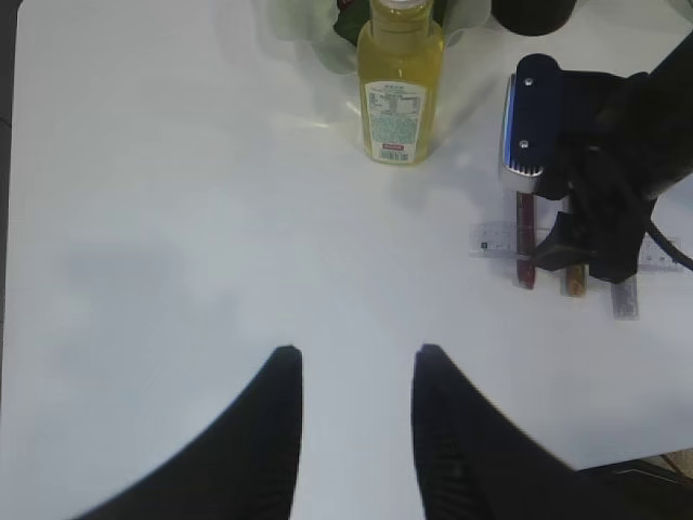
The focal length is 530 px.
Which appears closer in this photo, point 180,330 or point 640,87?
point 640,87

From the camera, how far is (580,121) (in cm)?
30.3

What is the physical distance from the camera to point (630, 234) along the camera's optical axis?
1.038ft

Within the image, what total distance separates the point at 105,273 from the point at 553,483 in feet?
1.552

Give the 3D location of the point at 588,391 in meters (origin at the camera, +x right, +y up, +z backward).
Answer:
(0.186, -0.115, -0.414)

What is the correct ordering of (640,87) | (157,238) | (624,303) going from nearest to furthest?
(640,87), (624,303), (157,238)

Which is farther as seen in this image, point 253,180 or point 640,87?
point 253,180

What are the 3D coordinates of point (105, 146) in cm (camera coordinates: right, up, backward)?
(-23.4, 9.2, -52.0)

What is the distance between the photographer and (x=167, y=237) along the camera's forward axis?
1.584 feet

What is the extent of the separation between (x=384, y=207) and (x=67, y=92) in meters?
0.345

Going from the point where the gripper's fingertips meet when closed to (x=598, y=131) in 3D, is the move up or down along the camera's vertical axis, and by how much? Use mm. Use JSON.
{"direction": "up", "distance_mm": 93}

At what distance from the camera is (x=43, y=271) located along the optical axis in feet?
1.579

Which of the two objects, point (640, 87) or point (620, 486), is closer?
point (640, 87)

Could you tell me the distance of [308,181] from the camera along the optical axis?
1.611ft

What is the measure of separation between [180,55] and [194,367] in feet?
1.038

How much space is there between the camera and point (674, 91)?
0.256 meters

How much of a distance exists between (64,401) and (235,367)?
14.3 centimetres

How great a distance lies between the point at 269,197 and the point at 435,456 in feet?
1.351

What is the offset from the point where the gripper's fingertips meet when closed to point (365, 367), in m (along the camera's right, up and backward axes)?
(0.013, -0.070, -0.312)

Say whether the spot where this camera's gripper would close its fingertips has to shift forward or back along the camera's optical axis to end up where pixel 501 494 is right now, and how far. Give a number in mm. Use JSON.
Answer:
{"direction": "back", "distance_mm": 54}

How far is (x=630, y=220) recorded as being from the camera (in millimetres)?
311

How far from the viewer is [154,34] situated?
0.561 metres

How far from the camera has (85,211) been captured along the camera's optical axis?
0.498 m

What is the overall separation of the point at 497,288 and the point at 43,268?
0.399m

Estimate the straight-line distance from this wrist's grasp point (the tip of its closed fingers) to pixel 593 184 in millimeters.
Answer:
248

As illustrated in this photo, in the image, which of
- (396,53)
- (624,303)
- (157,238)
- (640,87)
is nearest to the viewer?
(640,87)

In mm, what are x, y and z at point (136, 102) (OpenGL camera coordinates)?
(-209, 139, -534)
